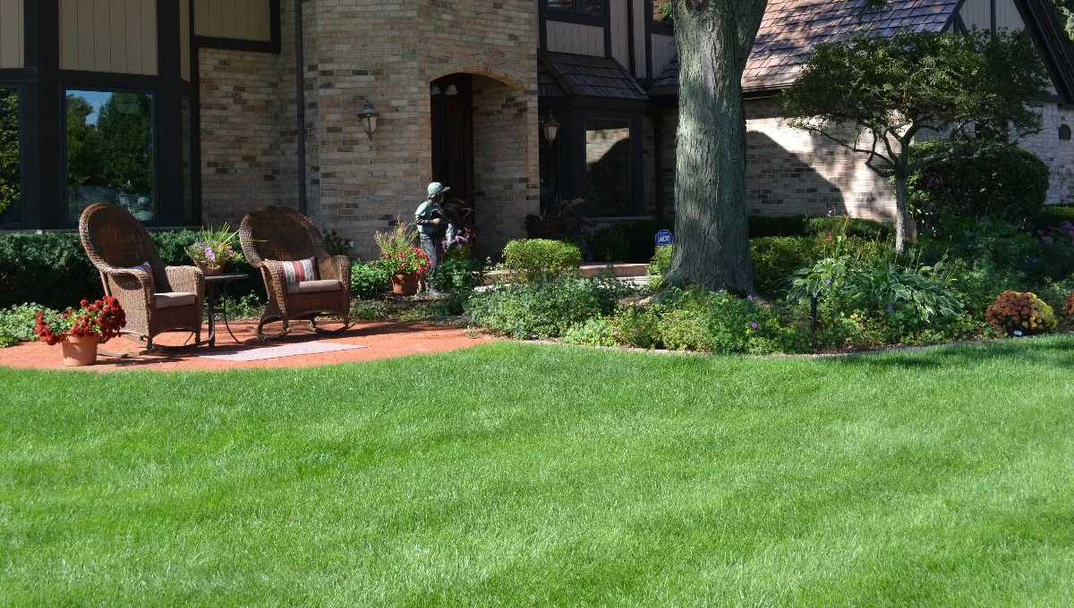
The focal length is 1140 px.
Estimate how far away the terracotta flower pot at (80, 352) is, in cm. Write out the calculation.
Edge pixels: (61, 342), (100, 343)
Actual size ≈ 29.9 cm
Size in pixels = √((100 − 61)² + (343 − 342)²) = 39 px
Depth = focal length × actual size / size in pixels = 1140 × 29.9 / 39 = 874.0 cm
